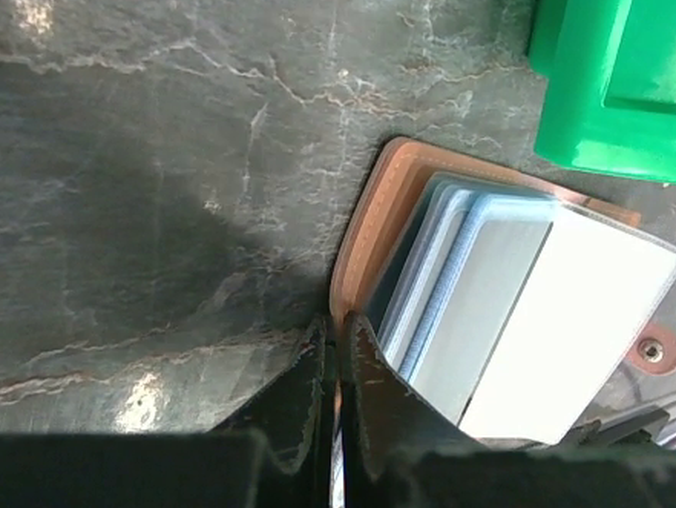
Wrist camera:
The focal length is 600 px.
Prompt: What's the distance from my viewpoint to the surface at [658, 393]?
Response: 51.6 cm

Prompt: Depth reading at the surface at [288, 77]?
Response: 11.0 cm

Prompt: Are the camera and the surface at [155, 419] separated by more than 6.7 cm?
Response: yes

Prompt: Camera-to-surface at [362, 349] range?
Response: 11.8 cm

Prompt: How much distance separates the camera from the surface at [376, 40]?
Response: 11.9 cm

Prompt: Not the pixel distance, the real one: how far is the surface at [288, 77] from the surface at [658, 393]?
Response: 52.1 cm

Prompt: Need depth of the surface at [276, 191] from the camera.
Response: 12.1 cm

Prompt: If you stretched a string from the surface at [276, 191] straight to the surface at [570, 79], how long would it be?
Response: 6.3 cm

